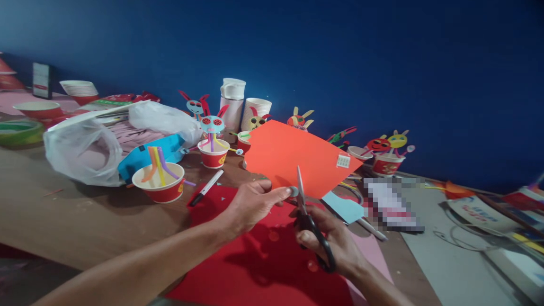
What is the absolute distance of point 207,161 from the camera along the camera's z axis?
38.5cm

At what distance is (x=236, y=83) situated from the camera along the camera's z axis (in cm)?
36.2

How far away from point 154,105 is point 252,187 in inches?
12.27

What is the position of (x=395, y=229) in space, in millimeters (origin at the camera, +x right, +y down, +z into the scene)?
(272, 224, 369)

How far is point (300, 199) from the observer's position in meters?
0.23

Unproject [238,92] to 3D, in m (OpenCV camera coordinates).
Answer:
(-0.091, -0.217, 0.383)

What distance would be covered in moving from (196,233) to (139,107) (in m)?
0.32

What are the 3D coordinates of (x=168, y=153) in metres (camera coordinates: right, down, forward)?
(-0.241, 0.000, 0.323)

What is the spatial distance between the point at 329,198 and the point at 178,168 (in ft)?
1.15

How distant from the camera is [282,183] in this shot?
0.765ft

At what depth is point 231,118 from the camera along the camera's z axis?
0.44 metres

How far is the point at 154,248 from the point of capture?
16.6 cm

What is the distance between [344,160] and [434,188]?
0.49 m

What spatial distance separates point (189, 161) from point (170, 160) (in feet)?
0.17

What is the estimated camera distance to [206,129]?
0.33 metres

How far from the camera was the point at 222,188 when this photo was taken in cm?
34.4

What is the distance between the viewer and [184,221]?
0.26 m
